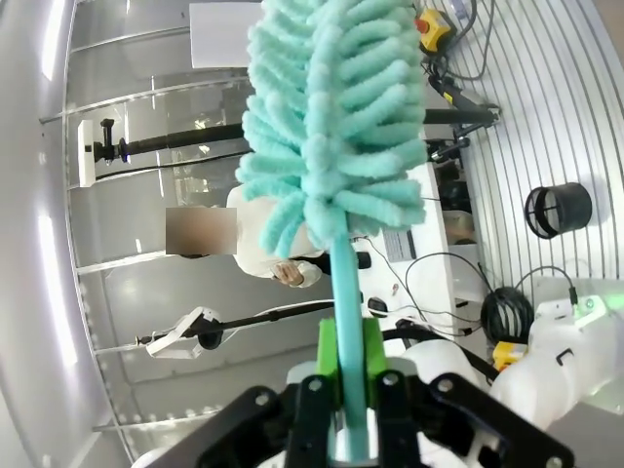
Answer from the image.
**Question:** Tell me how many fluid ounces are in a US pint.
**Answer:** There are 16 US fluid ounces in a US pint.

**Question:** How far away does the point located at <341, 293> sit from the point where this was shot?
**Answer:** Around 0.13 meters

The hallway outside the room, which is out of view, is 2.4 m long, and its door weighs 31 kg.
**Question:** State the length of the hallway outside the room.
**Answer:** The hallway outside the room is 2.4 m long.

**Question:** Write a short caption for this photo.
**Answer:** Robot gripper holding a fluffy duster

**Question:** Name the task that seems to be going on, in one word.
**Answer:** Dusting

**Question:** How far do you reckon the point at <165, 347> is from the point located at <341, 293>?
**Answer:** Around 1.27 meters

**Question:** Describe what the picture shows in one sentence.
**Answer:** A black gripper with green tips holds up a fluffy teal duster in a sideways view of a bright workspace, with a person, white robotic equipment, cables and a black bin behind it.

